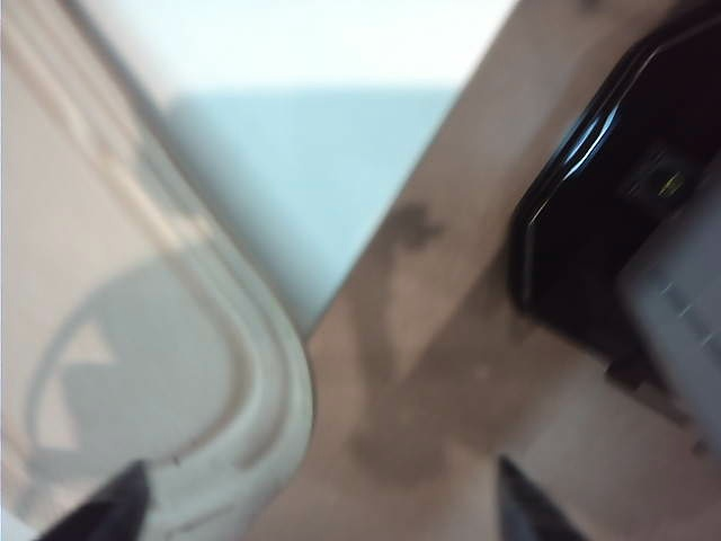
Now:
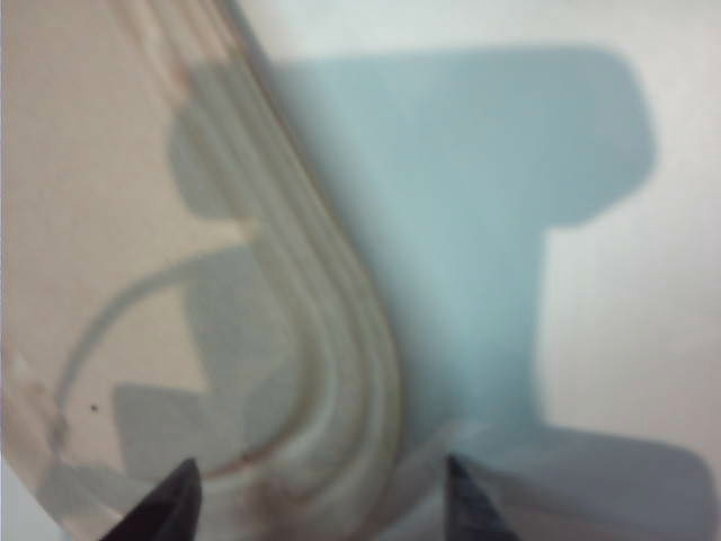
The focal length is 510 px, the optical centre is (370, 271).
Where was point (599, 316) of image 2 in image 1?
[105, 250]
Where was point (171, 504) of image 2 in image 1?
on the gripper
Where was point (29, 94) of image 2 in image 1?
out of view
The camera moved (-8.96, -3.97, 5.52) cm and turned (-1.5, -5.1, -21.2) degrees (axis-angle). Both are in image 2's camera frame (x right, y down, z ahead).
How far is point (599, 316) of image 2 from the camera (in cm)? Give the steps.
Same point in image 1: (105, 250)
Lens distortion: small
Corrected for the turn = (105, 250) rotated by (1.5, 5.1, 21.2) degrees = (185, 155)
Shift in x = 185 - 599 = -414 px
Pixels from centre = 185 - 370 = -185 px
Depth = (focal length * move right - pixels from centre * move ahead) / shift = (510 * (-8.96) - (-185) * 5.52) / (-414) = (-4569.6 - (-1021.2)) / (-414) = -3548.4 / (-414) = 8.6 cm
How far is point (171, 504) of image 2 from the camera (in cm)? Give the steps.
Same point in image 1: it moves with the camera, so can't triangulate
Estimated depth ~ 8.2 cm
